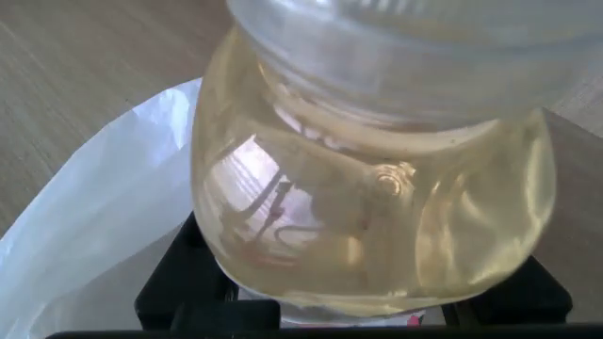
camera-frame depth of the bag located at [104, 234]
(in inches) I'd estimate 8.7 inches.
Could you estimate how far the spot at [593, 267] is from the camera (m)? 0.194 metres, roughly.
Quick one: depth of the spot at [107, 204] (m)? Approximately 0.224 metres.
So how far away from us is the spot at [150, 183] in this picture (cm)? 23.0 centimetres, roughly.
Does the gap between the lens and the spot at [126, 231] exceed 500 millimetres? No.
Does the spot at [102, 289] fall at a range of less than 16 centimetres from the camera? No.
